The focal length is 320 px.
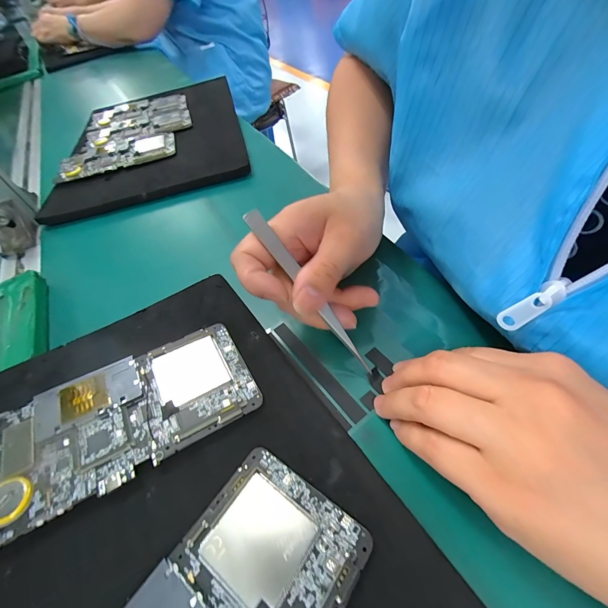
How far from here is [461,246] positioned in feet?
0.668

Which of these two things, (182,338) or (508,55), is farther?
(182,338)

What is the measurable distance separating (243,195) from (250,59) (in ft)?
2.724

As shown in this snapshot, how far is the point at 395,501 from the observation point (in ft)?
0.513

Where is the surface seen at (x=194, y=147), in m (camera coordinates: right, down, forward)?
(-0.143, -0.204, 0.413)

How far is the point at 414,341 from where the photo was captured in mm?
222

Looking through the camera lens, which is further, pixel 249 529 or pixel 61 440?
pixel 61 440

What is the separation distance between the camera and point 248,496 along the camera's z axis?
0.516 ft

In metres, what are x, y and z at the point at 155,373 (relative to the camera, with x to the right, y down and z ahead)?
(-0.095, 0.045, 0.203)

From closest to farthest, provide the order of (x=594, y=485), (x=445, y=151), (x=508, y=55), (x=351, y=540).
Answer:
1. (x=594, y=485)
2. (x=351, y=540)
3. (x=508, y=55)
4. (x=445, y=151)

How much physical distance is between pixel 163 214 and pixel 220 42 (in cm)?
80.5

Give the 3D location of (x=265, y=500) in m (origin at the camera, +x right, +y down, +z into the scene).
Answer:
(-0.019, 0.097, 0.156)

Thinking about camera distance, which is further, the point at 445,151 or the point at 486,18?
the point at 445,151

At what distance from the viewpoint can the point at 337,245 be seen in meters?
0.190

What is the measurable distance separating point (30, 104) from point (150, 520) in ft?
3.062

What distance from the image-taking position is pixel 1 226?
333 millimetres

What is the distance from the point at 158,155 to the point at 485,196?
0.389 meters

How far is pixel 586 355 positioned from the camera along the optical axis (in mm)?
143

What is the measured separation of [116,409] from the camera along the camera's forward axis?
0.187 m

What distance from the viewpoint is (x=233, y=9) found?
83.3 centimetres

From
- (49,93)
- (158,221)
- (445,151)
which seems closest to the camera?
(445,151)

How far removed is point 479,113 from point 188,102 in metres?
0.491

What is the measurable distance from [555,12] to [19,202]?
18.60 inches
